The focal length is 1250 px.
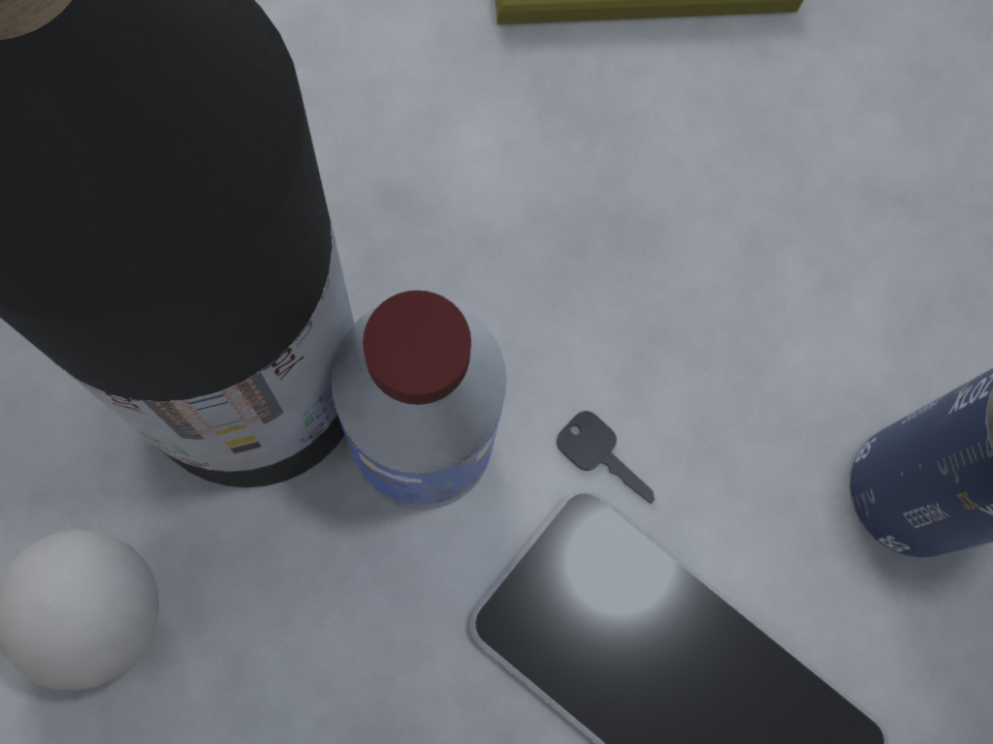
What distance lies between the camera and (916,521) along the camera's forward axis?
439mm

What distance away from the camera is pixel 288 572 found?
475 mm

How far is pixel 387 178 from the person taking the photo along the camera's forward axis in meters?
0.515

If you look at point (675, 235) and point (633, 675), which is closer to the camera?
point (633, 675)

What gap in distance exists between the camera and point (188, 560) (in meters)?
0.474

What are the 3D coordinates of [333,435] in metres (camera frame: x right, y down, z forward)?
(-0.061, 0.024, 0.467)

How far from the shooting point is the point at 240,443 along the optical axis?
0.398 m

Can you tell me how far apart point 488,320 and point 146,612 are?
0.172m

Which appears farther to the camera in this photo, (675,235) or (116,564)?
(675,235)

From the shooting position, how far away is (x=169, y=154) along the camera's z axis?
236 millimetres

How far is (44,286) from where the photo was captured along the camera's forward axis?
24.9 centimetres

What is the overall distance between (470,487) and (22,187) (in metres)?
0.271

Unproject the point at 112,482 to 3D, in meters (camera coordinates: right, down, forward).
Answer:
(-0.147, 0.043, 0.480)

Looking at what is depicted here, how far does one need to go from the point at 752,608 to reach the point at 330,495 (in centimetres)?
16.8

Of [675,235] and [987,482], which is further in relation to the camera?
[675,235]

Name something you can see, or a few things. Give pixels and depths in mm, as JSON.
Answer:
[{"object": "bottle", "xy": [419, 398], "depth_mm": 347}]

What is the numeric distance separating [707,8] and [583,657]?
0.902 ft

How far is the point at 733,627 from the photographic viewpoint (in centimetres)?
47.0
